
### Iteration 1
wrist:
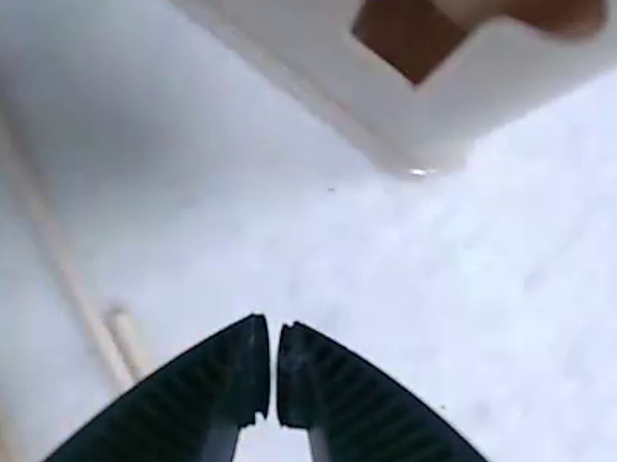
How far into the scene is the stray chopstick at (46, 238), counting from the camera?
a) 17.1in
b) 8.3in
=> b)
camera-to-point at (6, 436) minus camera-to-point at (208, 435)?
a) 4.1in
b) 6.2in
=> a)
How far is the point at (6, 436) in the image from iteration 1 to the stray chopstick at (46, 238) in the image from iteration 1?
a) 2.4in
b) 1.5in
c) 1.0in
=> a)

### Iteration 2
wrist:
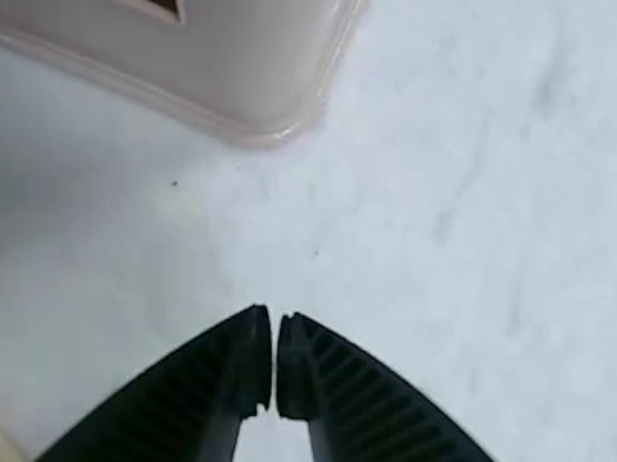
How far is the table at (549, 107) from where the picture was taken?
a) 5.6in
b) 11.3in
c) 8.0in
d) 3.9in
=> c)
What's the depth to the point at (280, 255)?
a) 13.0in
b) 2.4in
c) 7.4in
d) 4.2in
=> c)
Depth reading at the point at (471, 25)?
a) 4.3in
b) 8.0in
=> b)

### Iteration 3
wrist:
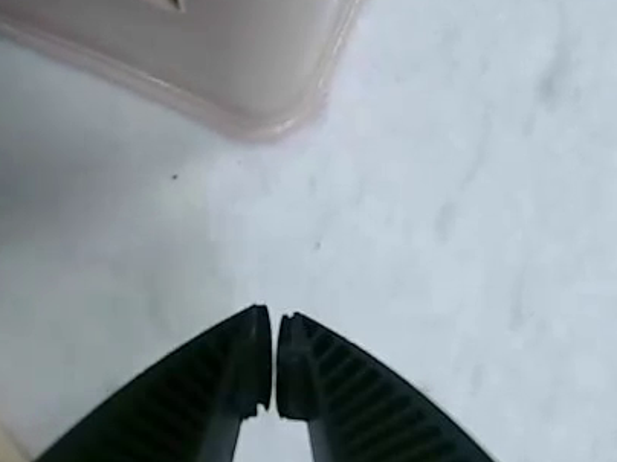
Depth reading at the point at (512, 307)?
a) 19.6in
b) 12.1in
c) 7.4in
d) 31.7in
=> c)
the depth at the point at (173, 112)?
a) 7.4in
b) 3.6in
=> a)
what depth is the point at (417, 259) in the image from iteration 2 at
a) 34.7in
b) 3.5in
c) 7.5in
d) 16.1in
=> c)
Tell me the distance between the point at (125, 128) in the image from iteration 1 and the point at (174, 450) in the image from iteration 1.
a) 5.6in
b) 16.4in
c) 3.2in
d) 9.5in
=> a)
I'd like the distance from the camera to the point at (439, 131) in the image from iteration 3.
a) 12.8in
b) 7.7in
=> b)
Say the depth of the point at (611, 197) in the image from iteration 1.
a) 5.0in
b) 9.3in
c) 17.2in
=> b)
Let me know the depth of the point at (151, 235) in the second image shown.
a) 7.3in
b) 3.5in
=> a)
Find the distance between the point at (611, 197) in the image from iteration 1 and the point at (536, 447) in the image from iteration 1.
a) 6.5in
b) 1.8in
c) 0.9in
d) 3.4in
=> d)
